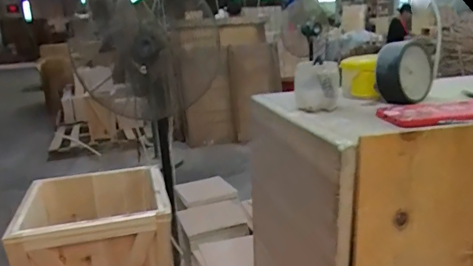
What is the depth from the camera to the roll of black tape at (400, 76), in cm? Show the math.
Opposite edges: (403, 40), (403, 104)
Physical span parallel to the image plane ≈ 9.8 cm
Span in pixels = 104 - 40 = 64 px
Focal length ≈ 430 px
Depth = focal length · physical span / span in pixels = 430 · 9.8 / 64 = 65.8 cm
